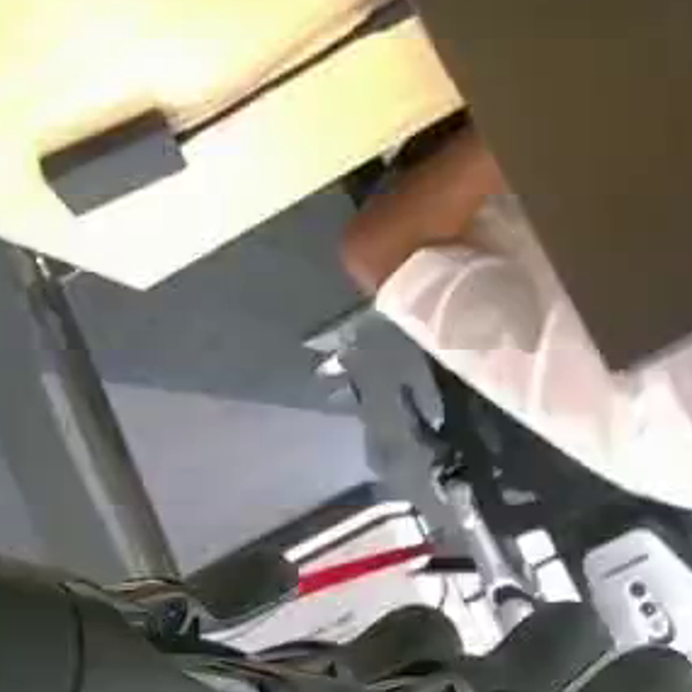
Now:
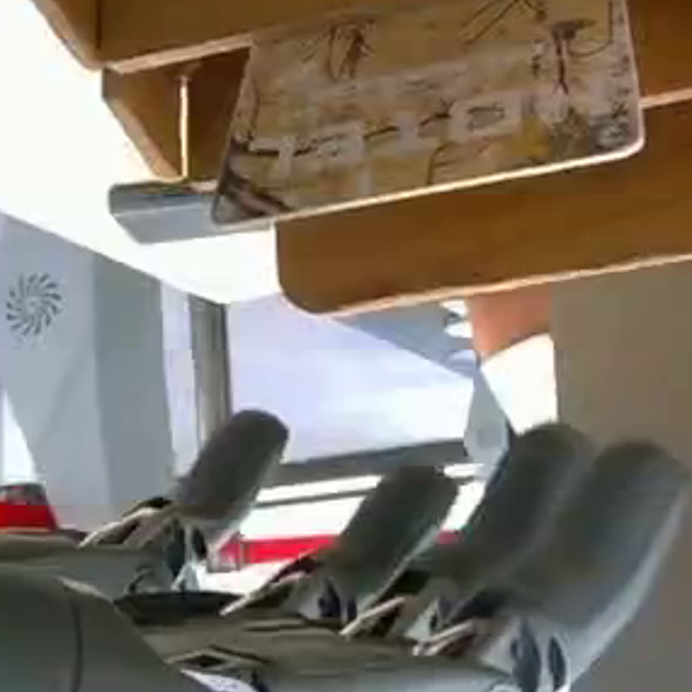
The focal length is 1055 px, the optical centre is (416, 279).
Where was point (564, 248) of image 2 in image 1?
out of view
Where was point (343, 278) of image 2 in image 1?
out of view
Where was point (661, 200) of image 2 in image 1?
out of view
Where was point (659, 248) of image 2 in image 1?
out of view
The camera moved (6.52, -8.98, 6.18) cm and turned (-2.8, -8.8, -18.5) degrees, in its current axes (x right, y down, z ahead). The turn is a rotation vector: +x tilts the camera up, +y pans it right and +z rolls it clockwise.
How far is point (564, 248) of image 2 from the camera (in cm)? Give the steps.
In image 1: out of view, so can't triangulate
Depth ≈ 18.5 cm
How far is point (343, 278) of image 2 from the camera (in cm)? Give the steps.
In image 1: out of view, so can't triangulate
Depth ≈ 19.5 cm
